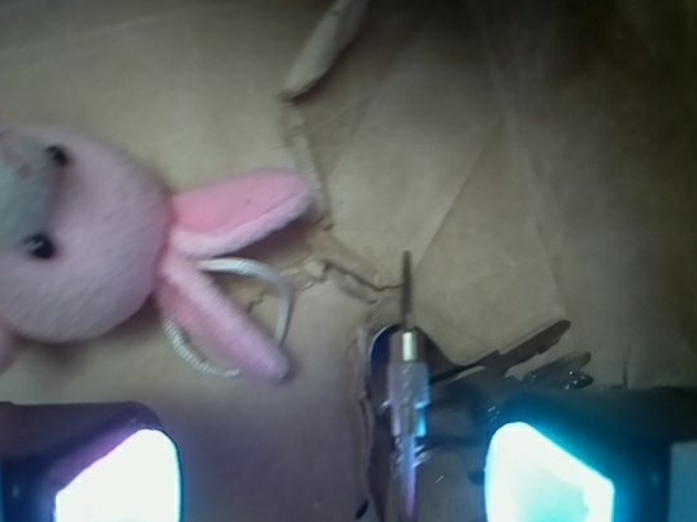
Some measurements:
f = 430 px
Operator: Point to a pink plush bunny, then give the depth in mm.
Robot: <55, 243>, 58 mm
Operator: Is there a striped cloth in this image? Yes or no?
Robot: No.
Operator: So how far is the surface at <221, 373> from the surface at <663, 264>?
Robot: ~99 mm.
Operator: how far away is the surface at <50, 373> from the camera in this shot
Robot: ~82 mm.
